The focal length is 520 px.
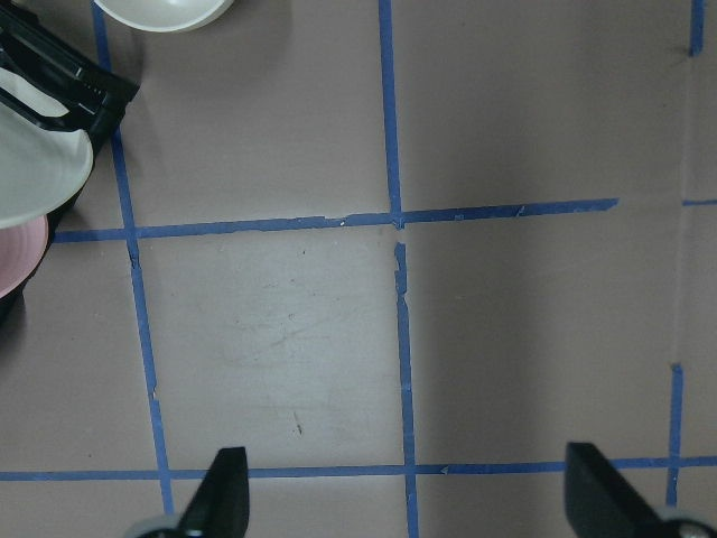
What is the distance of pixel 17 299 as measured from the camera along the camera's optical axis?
1.598ft

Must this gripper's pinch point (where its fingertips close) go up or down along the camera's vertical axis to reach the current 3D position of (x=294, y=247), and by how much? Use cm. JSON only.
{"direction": "up", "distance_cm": 7.9}

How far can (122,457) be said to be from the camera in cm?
51.2

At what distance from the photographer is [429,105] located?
0.43m

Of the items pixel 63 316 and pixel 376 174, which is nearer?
pixel 376 174

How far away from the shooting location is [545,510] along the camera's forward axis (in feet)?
1.61

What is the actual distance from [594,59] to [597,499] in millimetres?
389

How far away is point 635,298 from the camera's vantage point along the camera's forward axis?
447 mm

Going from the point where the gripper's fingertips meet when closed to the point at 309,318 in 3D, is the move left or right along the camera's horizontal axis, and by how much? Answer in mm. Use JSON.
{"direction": "left", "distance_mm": 60}

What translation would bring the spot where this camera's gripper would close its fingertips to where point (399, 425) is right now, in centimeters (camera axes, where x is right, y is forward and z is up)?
(2.3, 32.6, -8.7)

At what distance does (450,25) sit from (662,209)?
0.23 m

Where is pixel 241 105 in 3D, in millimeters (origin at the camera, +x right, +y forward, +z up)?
(-102, 441, 140)

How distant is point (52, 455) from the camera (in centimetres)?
51.7

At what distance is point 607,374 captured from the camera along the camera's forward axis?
0.46 m

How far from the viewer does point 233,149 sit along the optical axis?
448mm

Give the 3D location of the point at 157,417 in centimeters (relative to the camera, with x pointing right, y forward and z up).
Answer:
(-19.7, 50.1, -14.1)

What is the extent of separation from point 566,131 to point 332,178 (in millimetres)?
198

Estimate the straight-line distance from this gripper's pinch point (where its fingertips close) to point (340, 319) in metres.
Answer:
0.31

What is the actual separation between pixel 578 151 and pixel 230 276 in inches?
12.51

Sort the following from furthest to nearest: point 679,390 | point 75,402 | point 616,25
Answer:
1. point 75,402
2. point 679,390
3. point 616,25

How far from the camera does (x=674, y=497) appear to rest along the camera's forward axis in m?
0.48

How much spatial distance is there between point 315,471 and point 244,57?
381mm

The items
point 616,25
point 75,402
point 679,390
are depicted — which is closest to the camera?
point 616,25

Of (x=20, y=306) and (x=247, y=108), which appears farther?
(x=20, y=306)

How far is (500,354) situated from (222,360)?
10.05 inches

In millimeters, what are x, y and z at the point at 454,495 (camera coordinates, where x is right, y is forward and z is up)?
(88, 496, -215)

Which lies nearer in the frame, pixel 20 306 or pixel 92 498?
pixel 20 306
